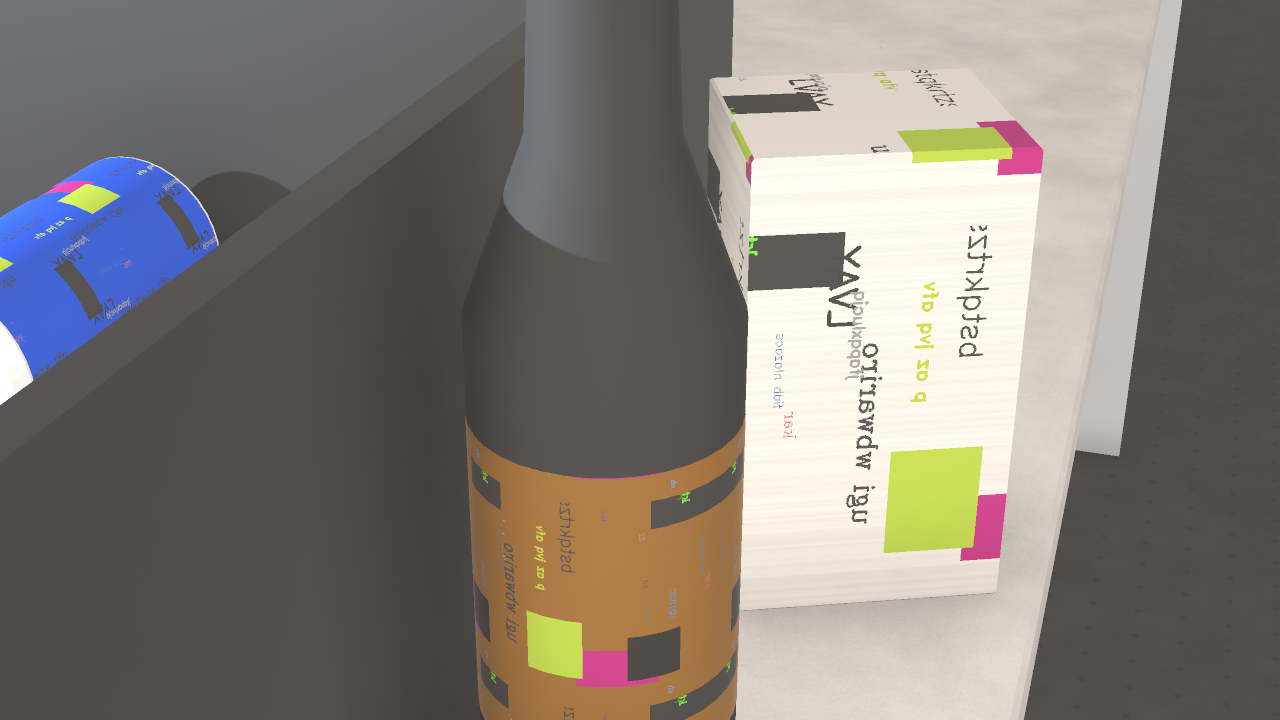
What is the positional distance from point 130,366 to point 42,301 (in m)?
0.308

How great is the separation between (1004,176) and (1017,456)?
6.20 inches

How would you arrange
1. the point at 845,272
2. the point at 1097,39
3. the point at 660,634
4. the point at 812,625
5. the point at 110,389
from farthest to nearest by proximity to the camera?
the point at 1097,39 > the point at 812,625 > the point at 845,272 > the point at 660,634 > the point at 110,389

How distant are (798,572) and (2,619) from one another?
289 millimetres

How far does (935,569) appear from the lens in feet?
1.721

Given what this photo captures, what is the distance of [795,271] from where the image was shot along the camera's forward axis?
0.476 m

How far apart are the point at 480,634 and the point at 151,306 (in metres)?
0.129

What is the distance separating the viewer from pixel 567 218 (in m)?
0.352

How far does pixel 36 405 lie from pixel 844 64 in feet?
2.476

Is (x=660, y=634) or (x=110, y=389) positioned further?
(x=660, y=634)

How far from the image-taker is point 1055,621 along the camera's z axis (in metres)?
1.768

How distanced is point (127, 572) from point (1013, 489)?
0.353 metres

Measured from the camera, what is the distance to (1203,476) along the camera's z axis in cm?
201.6

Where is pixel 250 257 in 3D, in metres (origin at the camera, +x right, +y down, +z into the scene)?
(-0.070, -0.018, 0.326)

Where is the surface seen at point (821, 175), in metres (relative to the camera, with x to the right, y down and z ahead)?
(0.046, -0.047, 0.465)

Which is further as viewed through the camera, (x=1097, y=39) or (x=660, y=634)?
(x=1097, y=39)

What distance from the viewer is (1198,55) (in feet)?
11.153

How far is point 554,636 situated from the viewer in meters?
0.384

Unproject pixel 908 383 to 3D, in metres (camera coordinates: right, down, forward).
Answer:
(0.073, 0.006, 0.496)

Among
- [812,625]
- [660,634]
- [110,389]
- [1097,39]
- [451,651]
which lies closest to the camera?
[110,389]

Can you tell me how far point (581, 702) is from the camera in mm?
390

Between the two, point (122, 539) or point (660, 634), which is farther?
point (660, 634)

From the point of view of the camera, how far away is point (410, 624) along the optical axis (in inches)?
16.37
